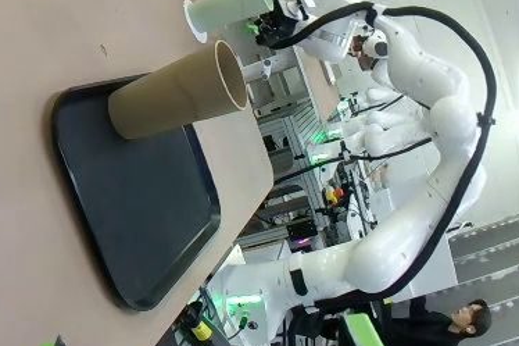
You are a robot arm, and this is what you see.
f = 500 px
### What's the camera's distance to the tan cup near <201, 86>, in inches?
22

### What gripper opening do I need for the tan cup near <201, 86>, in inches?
3

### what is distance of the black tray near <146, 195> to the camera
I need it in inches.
25

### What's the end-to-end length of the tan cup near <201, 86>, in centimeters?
17

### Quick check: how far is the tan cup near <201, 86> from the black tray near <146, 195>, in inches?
7

